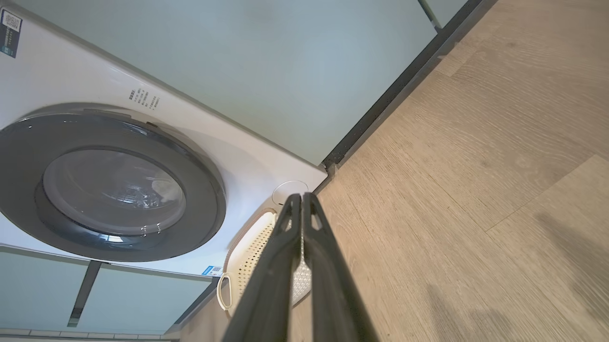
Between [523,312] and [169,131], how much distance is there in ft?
2.206

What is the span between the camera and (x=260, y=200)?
68.3 cm

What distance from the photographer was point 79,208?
571mm

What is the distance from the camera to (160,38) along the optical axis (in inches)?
14.90

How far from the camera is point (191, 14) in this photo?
1.215ft

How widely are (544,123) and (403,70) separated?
288 mm

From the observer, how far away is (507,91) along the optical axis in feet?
1.414

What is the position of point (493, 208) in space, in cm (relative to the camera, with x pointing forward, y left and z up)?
(38.2, -32.1, -6.4)

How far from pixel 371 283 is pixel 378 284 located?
1.9cm

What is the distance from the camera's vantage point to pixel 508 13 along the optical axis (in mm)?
482

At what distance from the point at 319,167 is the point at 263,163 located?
0.540ft

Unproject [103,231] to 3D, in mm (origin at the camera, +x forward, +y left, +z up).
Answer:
(615, 539, -165)

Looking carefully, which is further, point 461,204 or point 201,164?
point 201,164

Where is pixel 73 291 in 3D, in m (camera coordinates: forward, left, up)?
(0.728, 0.758, -0.401)

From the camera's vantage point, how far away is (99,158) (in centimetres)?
48.6

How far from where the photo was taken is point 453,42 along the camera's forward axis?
564mm

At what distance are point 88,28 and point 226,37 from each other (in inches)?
8.19

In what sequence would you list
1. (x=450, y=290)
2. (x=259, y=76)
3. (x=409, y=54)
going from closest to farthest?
(x=450, y=290) → (x=259, y=76) → (x=409, y=54)

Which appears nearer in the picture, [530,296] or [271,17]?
[530,296]

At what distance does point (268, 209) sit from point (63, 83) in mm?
472

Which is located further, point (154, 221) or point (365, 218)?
point (154, 221)

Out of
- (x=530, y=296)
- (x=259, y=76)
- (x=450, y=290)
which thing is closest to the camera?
(x=530, y=296)

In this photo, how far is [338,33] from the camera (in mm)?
451
